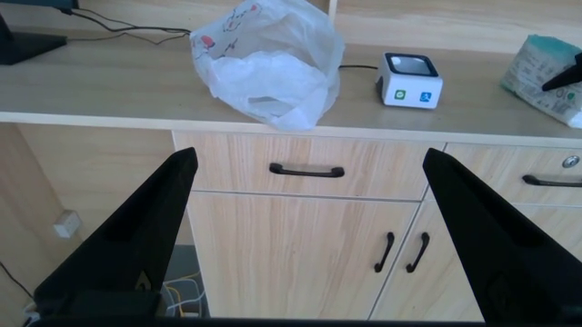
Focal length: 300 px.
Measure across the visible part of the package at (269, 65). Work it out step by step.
True size ~ 22.7 cm
Opposite edges: (195, 65), (338, 65)
Apparent size = 338 - 195 = 143 px
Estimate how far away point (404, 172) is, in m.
0.532
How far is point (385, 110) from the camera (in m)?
0.533
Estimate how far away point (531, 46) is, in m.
0.583
